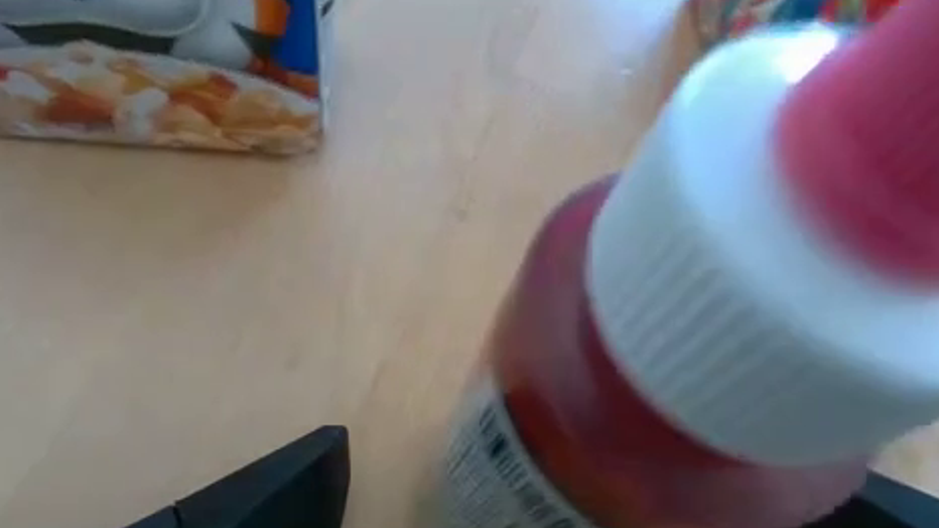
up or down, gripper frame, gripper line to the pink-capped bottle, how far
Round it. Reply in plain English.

In the wrist view, the vertical jog that puts the tool tip in line with the pink-capped bottle is 5 centimeters up.

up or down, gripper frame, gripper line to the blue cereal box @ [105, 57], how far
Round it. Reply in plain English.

In the wrist view, the vertical jog that puts the tool tip in line with the blue cereal box @ [105, 57] is 6 centimeters up.

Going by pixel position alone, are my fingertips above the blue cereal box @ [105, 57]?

No.

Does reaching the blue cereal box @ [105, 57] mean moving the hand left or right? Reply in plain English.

Relative to the gripper, the blue cereal box @ [105, 57] is on the left.

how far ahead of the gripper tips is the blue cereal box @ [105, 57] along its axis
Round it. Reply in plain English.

The fingertips would come level with the blue cereal box @ [105, 57] after a forward move of 3 centimeters.

